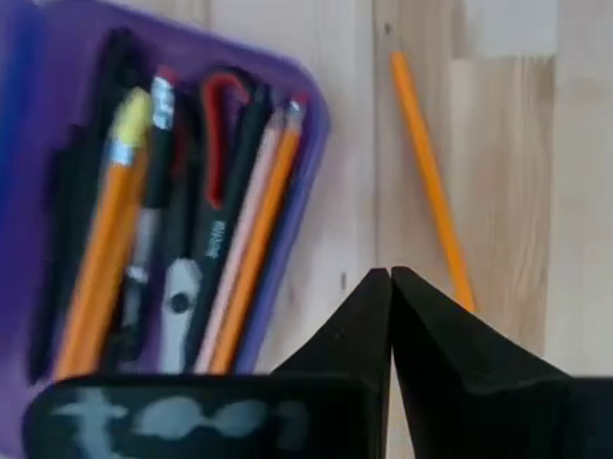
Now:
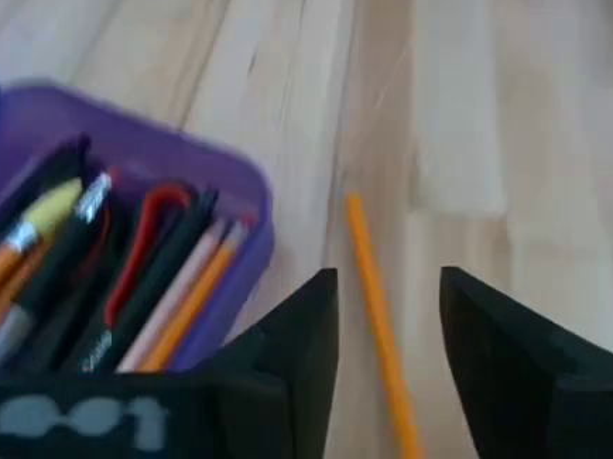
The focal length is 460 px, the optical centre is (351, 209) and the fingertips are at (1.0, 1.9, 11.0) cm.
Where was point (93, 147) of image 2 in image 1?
[134, 35]
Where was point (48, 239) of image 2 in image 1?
[143, 147]
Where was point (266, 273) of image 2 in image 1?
[327, 147]
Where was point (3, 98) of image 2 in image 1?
[44, 12]
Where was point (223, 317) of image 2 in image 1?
[303, 195]
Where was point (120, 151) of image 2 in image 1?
[160, 38]
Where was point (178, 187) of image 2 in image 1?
[229, 73]
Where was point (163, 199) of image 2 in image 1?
[219, 85]
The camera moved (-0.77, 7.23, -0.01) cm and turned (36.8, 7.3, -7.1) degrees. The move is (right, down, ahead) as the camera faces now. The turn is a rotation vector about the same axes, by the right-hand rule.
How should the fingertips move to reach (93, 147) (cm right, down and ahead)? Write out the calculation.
Match in image 1: (134, 35)
Lens distortion: small
Without the rotation = (134, 35) rotated by (-36.8, -7.3, 7.1) degrees = (74, 310)
Parallax in y = 310 - 147 = 163 px
Pixels from centre = 310 - 209 = 101 px
Depth = (focal length * move down - pixels from centre * move ahead) / parallax = (460 * 7.23 - 101 * (-0.01)) / 163 = (3325.8 - (-1.01)) / 163 = 3326.81 / 163 = 20.4 cm
Right of the camera ≈ -11.6 cm
Down from the camera ≈ -2.8 cm
From the fingertips = (right, down, depth) - fingertips = (-11.6, -2.8, 20.4) - (1.0, 1.9, 11.0) = (-12.6, -4.7, 9.4) cm
Between the fingers? no
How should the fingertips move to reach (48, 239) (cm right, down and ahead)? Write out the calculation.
Match in image 1: (143, 147)
Lens distortion: small
Without the rotation = (143, 147) rotated by (-36.8, -7.3, 7.1) degrees = (26, 435)
Parallax in y = 435 - 239 = 196 px
Pixels from centre = 435 - 209 = 226 px
Depth = (focal length * move down - pixels from centre * move ahead) / parallax = (460 * 7.23 - 226 * (-0.01)) / 196 = (3325.8 - (-2.26)) / 196 = 3328.06 / 196 = 17.0 cm
Right of the camera ≈ -11.4 cm
Down from the camera ≈ 1.1 cm
From the fingertips = (right, down, depth) - fingertips = (-11.4, 1.1, 17.0) - (1.0, 1.9, 11.0) = (-12.4, -0.8, 6.0) cm
Between the fingers? no
